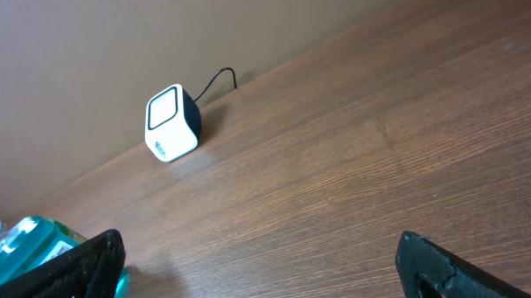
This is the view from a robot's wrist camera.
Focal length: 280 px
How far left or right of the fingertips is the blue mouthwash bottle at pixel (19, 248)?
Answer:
Best guess: 24.0 cm to the left.
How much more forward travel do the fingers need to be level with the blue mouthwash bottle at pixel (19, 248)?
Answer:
Roughly 13.6 cm ahead of the tips.
